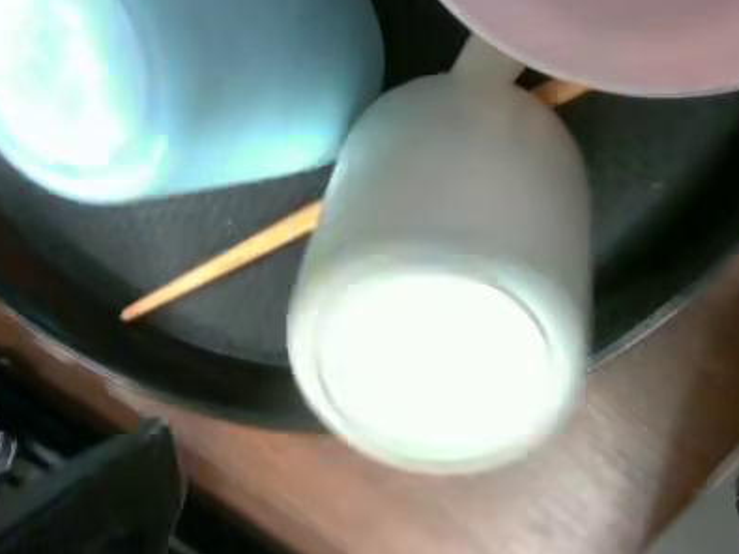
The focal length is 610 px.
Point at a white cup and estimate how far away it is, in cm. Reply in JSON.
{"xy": [440, 298], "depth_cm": 11.2}
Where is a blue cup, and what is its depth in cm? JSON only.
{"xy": [150, 57], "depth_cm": 11.5}
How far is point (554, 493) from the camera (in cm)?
22.3
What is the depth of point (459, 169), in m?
0.127
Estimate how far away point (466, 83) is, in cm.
15.5
